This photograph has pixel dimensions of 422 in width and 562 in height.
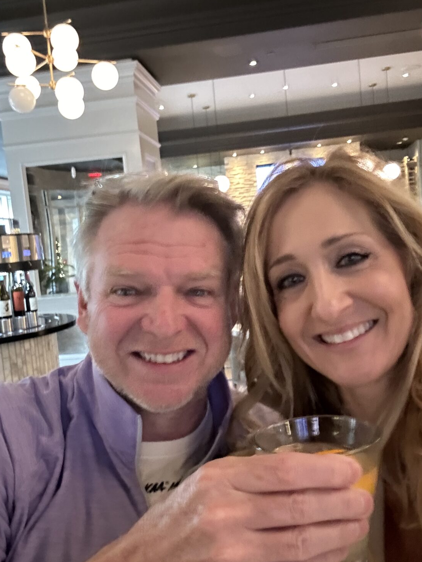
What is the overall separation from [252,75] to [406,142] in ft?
12.9

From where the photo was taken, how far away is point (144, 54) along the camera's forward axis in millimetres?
4115

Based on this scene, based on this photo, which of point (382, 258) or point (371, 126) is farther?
point (371, 126)

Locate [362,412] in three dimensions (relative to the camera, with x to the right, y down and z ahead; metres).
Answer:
(0.38, 0.33, 1.18)

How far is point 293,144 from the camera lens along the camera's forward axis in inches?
302

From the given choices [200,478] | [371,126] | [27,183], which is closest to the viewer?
[200,478]

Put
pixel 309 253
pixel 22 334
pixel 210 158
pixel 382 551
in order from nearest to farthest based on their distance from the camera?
pixel 382 551 → pixel 309 253 → pixel 22 334 → pixel 210 158

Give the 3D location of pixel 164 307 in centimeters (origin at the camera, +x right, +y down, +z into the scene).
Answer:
(-11, 6, 106)

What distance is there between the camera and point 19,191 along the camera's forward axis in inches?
181

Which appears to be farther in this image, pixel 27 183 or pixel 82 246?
pixel 27 183

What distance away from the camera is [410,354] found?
1.09 meters

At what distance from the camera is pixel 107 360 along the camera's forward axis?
3.61 ft

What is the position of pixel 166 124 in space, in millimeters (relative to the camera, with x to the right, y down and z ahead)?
(-711, -2524, 7660)

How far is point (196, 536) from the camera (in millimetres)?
614

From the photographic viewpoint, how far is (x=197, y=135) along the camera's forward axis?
7467 mm

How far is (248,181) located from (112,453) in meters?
8.18

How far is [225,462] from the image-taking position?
0.64 meters

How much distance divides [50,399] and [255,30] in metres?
3.59

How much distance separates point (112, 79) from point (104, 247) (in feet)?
6.93

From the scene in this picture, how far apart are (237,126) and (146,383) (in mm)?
6839

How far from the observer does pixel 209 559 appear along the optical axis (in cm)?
61

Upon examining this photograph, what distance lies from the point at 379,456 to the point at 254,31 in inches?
150

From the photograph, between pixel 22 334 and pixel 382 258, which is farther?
pixel 22 334
